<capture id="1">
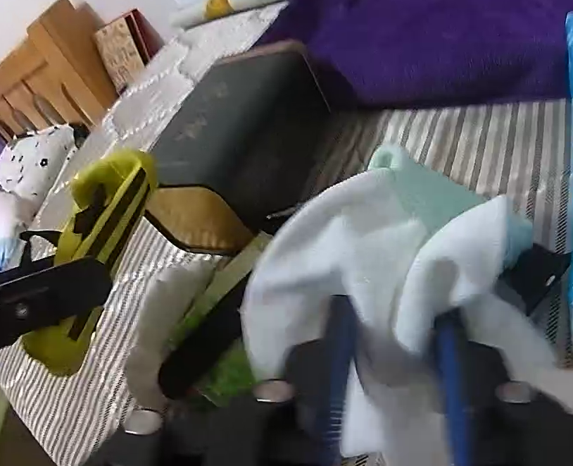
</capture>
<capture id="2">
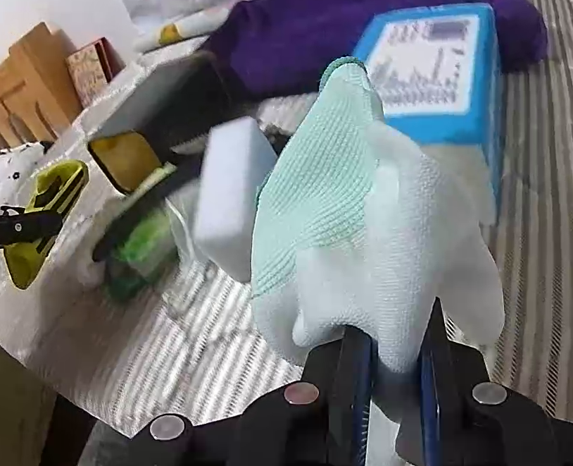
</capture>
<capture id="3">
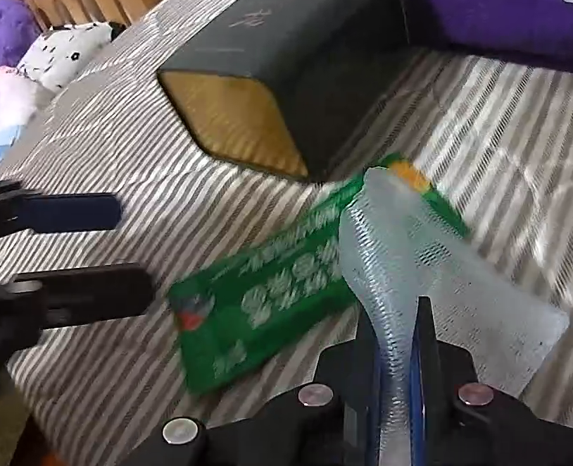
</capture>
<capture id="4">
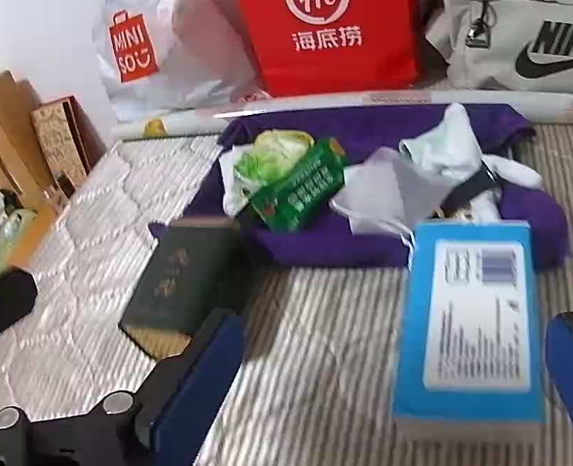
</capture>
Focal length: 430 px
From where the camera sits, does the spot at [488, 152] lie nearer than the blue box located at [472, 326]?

no

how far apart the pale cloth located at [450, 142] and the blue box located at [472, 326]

0.202 m

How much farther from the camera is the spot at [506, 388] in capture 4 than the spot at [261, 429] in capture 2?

0.145 m

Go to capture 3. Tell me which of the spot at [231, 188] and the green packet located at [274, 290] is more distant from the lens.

the spot at [231, 188]

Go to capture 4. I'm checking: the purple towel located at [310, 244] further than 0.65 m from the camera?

no

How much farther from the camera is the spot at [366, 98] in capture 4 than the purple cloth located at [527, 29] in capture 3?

0.328 m

